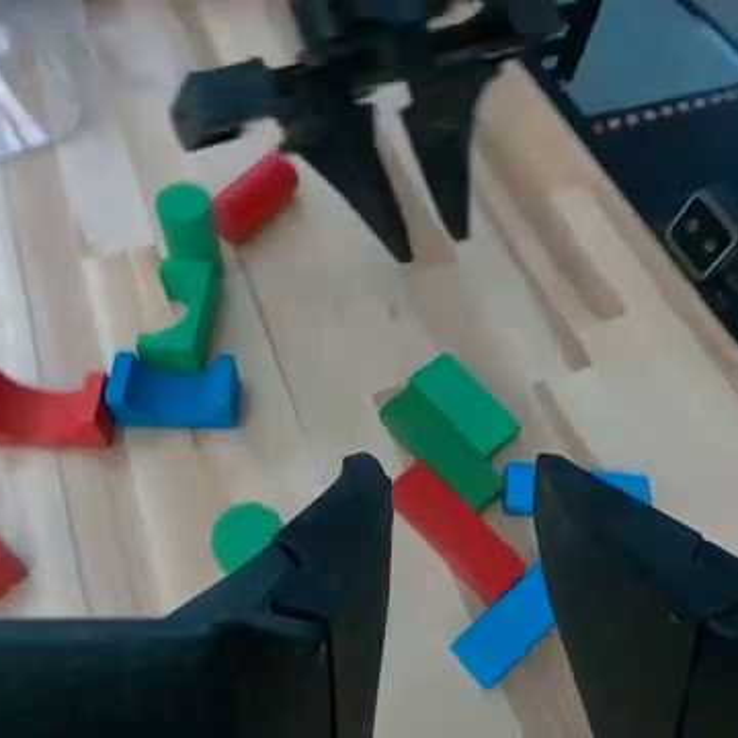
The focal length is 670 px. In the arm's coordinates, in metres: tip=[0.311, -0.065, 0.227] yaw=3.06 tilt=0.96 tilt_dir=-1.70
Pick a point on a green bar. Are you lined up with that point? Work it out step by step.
Green bar: pixel (415, 421)
Where the gripper would land if it went straight down: (395, 708)
Error right in the image ≈ 0.009 m
Error up in the image ≈ 0.135 m
Image right, in the arm's axes = (cos(yaw), sin(yaw)) = (cos(3.06), sin(3.06)) = (-0.997, 0.082)
Image up, in the arm's axes = (-sin(yaw), cos(yaw)) = (-0.082, -0.997)
Move = error right * image right + error up * image up = 0.009 * (-0.997, 0.082) + 0.135 * (-0.082, -0.997) = (-0.020, -0.134) m
Target = tip + move = (0.311, -0.065) + (-0.020, -0.134) = (0.291, -0.199) m
Distance to move = sqrt((-0.020)^2 + (-0.134)^2) = 0.135 m
Lined up (within 0.02 m)? 0.135 >= 0.02, so no
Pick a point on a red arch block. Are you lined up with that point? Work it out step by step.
Red arch block: pixel (17, 417)
Where the gripper would land if it went straight down: (395, 708)
Error right in the image ≈ -0.191 m
Error up in the image ≈ 0.125 m
Image right, in the arm's axes = (cos(yaw), sin(yaw)) = (cos(3.06), sin(3.06)) = (-0.997, 0.082)
Image up, in the arm's axes = (-sin(yaw), cos(yaw)) = (-0.082, -0.997)
Move = error right * image right + error up * image up = -0.191 * (-0.997, 0.082) + 0.125 * (-0.082, -0.997) = (0.180, -0.140) m
Target = tip + move = (0.311, -0.065) + (0.180, -0.140) = (0.491, -0.205) m
Distance to move = sqrt(0.180^2 + (-0.140)^2) = 0.228 m
Lined up (within 0.02 m)? 0.228 >= 0.02, so no
